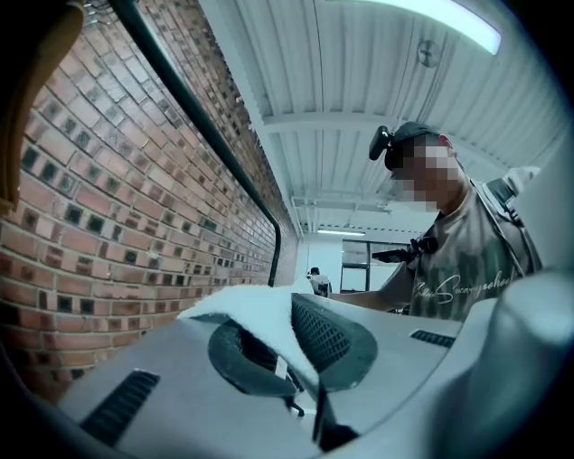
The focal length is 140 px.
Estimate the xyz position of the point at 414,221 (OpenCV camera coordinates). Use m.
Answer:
(3.642, -0.209, 3.063)

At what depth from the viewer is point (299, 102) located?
1090 millimetres

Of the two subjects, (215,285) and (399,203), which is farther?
(399,203)

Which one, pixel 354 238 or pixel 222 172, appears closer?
pixel 222 172

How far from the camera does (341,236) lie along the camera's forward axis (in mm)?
4051

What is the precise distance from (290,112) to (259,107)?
34.7 centimetres

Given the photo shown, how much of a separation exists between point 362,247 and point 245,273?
3.989m

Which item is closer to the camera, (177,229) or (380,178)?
(177,229)

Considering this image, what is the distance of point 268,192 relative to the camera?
1513 millimetres

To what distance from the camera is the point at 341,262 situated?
12.545 ft

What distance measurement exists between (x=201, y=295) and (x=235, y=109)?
118.6cm

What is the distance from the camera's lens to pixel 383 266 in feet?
12.233

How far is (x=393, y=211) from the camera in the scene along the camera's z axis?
2.183m

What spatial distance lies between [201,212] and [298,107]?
1422mm

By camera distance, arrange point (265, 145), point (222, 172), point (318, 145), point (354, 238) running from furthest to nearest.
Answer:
point (354, 238)
point (318, 145)
point (265, 145)
point (222, 172)

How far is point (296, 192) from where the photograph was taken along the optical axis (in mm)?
2695

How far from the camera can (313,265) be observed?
12.854 ft

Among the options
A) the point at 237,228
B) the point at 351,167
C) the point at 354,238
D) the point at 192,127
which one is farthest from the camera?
the point at 354,238

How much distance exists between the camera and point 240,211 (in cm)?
98.6

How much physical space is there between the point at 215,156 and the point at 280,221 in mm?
1498

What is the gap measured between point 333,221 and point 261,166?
121.30 inches

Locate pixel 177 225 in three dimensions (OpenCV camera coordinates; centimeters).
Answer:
(-46.4, -1.6, 49.1)

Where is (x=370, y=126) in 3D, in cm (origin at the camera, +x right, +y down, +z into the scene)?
(80.9, -100.8, 101.3)
